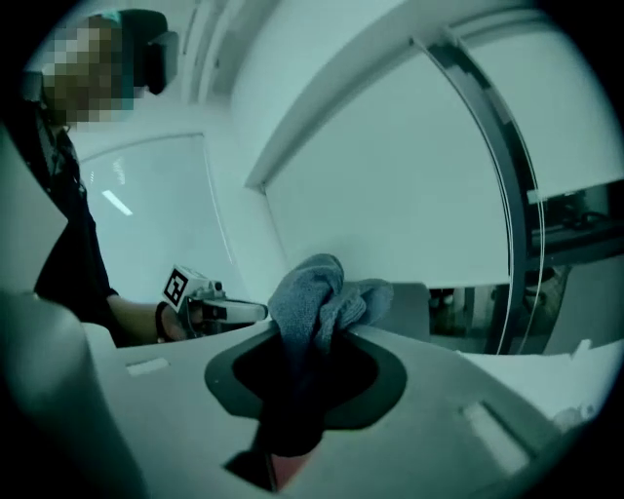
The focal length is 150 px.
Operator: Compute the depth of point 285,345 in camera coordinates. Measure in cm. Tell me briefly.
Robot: Point 285,345 appears at a camera distance of 8.6cm.
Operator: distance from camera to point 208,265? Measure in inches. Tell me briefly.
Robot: From the lens, point 208,265 is about 35.3in away.
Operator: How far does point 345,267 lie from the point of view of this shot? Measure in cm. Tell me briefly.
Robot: The range from the camera to point 345,267 is 73.0cm.
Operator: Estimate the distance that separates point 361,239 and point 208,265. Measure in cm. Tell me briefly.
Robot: The actual distance between point 361,239 and point 208,265 is close to 98.4cm.
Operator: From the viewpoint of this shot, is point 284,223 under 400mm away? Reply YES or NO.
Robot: NO
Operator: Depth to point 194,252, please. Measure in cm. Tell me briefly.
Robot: The depth of point 194,252 is 85.7cm.
